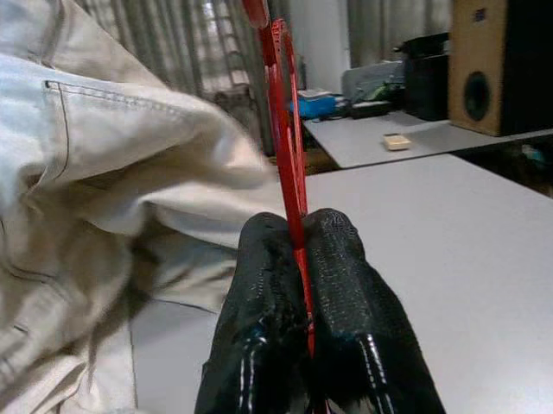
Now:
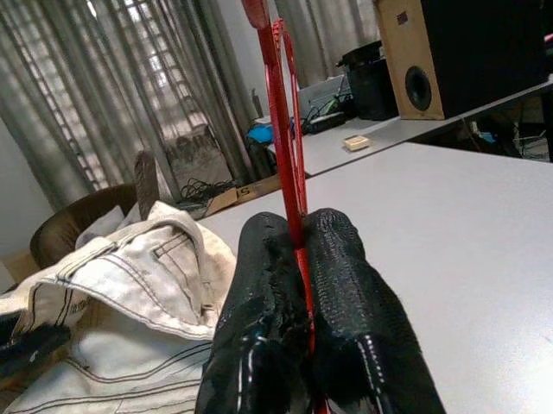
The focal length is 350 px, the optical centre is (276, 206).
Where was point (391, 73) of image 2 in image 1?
[451, 73]
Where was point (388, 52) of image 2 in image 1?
[453, 48]
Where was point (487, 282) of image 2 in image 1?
[502, 348]
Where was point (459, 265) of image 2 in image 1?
[475, 318]
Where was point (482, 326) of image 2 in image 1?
[486, 399]
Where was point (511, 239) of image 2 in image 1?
[539, 303]
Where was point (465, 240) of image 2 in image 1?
[488, 289]
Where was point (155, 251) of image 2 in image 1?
moved
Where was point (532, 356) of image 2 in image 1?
out of view
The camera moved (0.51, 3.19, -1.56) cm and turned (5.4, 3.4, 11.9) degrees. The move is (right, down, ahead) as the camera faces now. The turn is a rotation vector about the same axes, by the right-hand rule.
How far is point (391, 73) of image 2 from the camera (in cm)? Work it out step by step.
Match in image 1: (451, 73)
Lens distortion: small
Corrected for the turn = (451, 73) rotated by (-5.4, -3.4, -11.9) degrees = (395, 83)
Disparity in y = 83 - 73 = 10 px
Pixels from centre = 83 - 206 = -123 px
Depth = (focal length * move down - pixels from centre * move ahead) / disparity = (350 * 3.19 - (-123) * (-1.56)) / 10 = (1116.5 - 191.88) / 10 = 924.62 / 10 = 92.5 cm
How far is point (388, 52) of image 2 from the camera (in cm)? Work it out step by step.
Match in image 1: (453, 48)
Lens distortion: small
Corrected for the turn = (453, 48) rotated by (-5.4, -3.4, -11.9) degrees = (391, 61)
Disparity in y = 61 - 52 = 9 px, too small to triangulate
Depth ≈ 90.4 cm
